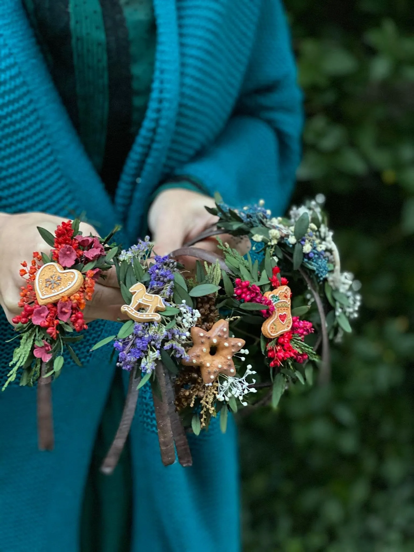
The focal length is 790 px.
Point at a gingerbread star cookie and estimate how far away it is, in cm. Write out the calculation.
Location: (213, 351)
Endpoints: (204, 382), (223, 320)
Apparent size = √((223 − 204)² + (382 − 320)²) = 65 px
Real size ≈ 7.1 cm
Distance = focal length × real size ÷ apparent size = 790 × 7.1 ÷ 65 = 86.3 cm
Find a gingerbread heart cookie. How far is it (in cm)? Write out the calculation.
Location: (56, 283)
Endpoints: (35, 290), (82, 275)
Apparent size = √((82 − 35)² + (290 − 275)²) = 49 px
Real size ≈ 5.2 cm
Distance = focal length × real size ÷ apparent size = 790 × 5.2 ÷ 49 = 83.8 cm
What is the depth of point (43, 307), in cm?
84.1
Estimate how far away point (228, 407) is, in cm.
91.2
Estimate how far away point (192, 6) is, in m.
1.129
